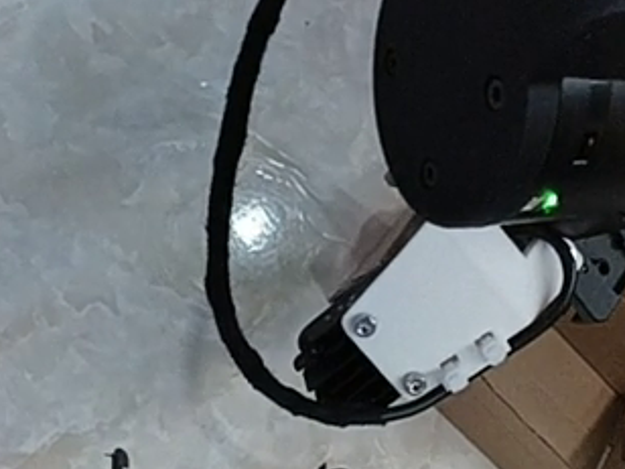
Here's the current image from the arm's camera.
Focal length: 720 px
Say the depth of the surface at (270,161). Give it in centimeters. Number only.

35.7

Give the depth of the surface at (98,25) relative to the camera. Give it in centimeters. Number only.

34.8

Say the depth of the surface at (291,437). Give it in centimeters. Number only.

30.1

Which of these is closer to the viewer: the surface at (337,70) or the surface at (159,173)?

surface at (159,173)

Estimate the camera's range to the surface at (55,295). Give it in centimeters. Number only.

28.3

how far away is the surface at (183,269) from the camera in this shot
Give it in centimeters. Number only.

31.3

